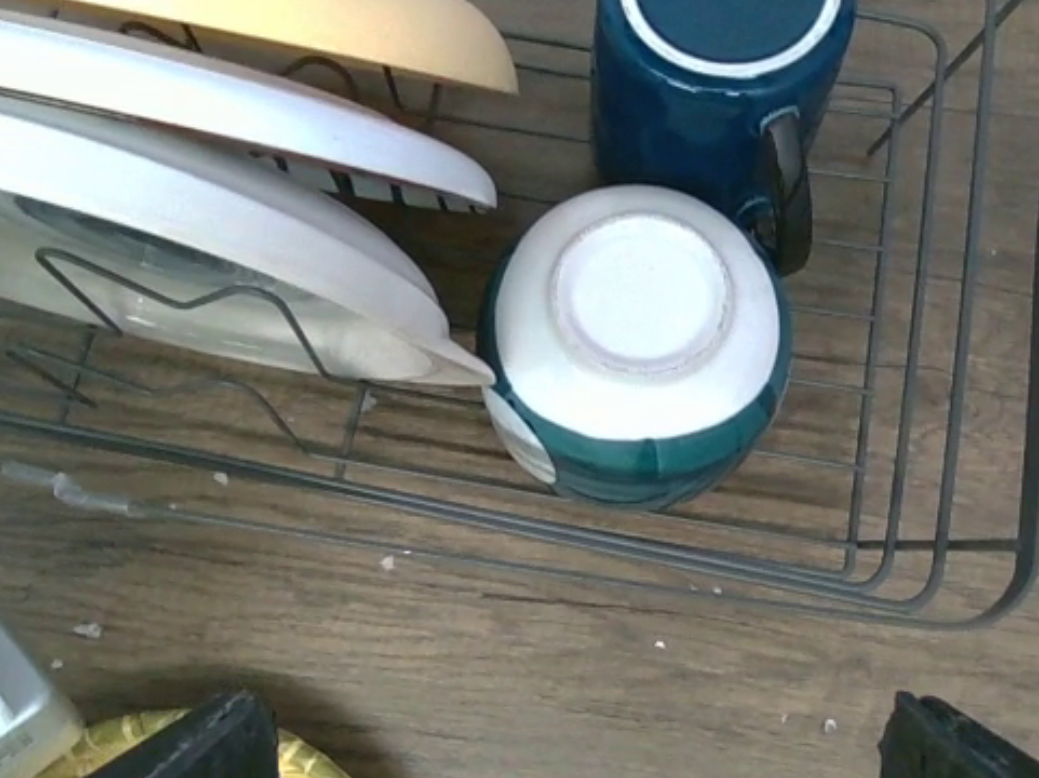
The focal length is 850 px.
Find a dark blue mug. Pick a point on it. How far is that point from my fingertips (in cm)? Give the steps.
Where the fingertips would meet: pixel (582, 747), depth ≈ 9.5 cm
Dark blue mug: pixel (724, 20), depth ≈ 26.0 cm
Ahead = object depth - fingertip depth = 26.0 - 9.5 = 16.5 cm
Right of the fingertips ≈ 4.7 cm
Down from the fingertips ≈ -16.5 cm
Total distance = √(ahead² + right² + down²) = √(16.5² + 4.7² + (-16.5)²) = 23.8 cm
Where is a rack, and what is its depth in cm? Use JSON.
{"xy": [886, 506], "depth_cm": 33.4}
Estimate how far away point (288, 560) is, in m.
0.327
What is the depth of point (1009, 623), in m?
0.324
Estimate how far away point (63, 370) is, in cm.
34.3
